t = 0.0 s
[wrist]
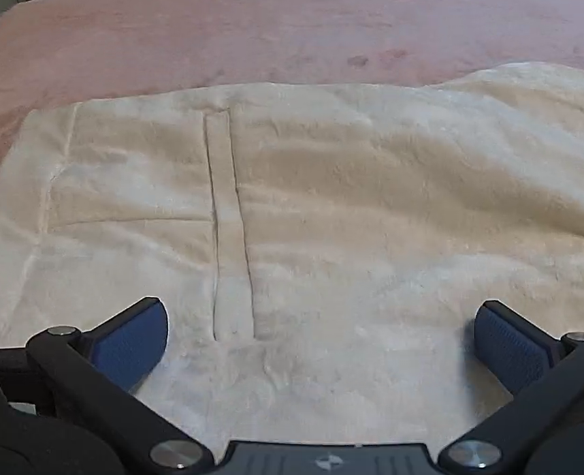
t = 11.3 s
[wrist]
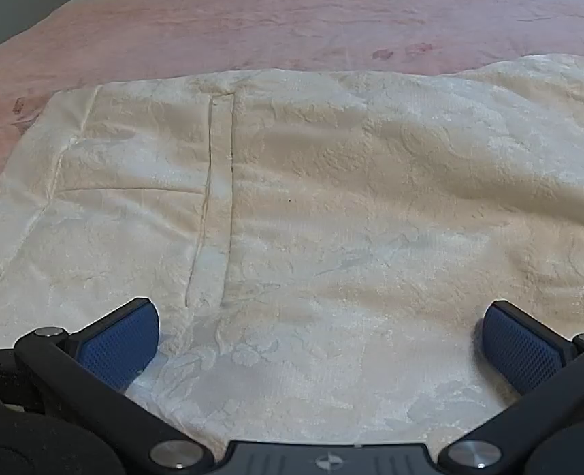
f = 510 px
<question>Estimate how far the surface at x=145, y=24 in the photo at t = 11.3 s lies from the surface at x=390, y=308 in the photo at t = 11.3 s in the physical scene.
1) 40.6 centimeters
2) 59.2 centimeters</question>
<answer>1</answer>
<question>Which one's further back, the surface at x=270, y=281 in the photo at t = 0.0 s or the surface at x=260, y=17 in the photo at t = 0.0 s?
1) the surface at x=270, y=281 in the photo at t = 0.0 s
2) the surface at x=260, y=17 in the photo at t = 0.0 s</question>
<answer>2</answer>
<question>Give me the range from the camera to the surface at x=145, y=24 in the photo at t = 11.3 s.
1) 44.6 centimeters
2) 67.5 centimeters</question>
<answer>1</answer>
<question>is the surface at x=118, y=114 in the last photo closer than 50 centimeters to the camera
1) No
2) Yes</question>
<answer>2</answer>
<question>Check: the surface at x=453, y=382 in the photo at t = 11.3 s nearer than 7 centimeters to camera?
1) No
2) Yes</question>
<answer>1</answer>
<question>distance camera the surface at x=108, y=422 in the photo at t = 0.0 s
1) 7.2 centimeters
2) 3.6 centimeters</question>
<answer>1</answer>
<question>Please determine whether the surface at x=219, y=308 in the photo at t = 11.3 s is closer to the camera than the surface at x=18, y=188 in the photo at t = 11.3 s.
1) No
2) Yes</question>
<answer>2</answer>
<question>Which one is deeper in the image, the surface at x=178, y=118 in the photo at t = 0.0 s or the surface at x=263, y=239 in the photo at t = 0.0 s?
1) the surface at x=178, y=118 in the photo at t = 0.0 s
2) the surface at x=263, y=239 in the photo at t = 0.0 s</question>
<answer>1</answer>
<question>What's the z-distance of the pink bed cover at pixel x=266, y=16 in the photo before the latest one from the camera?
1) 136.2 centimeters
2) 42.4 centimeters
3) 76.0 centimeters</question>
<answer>2</answer>
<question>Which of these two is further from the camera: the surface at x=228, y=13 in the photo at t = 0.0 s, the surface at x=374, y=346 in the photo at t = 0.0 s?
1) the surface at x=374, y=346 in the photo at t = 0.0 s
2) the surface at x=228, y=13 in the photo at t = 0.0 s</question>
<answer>2</answer>
